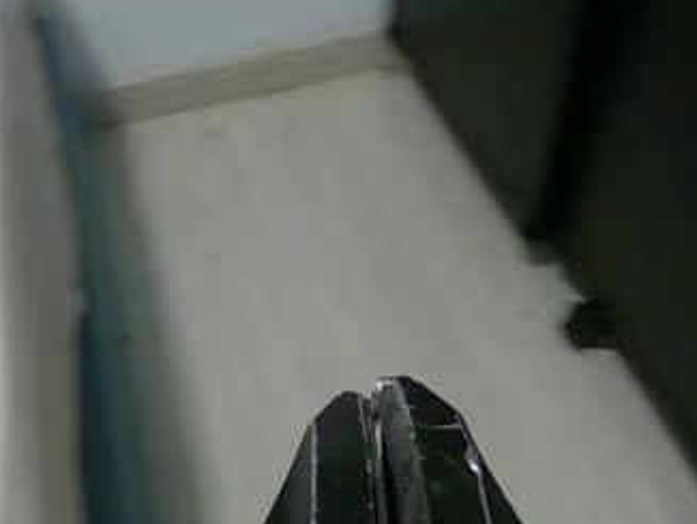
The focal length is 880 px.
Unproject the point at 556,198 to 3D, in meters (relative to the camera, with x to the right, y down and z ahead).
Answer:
(0.232, -0.068, 1.007)

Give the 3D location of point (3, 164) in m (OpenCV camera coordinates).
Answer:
(-0.275, -0.077, 0.711)

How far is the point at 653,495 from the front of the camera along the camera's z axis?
92.0 centimetres

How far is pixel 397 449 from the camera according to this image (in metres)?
0.086

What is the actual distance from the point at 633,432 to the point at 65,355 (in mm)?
612

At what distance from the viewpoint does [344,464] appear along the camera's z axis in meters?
0.082

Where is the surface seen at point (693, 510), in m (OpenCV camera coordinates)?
(0.354, 0.254, 0.907)

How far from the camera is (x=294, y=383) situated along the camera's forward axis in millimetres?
1034

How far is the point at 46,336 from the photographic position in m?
0.656

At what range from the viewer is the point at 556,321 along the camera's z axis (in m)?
1.086

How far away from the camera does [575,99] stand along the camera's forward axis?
904 millimetres

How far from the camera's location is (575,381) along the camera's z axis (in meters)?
1.023

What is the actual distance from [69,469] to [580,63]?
0.595 metres

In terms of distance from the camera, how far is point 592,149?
0.929 meters
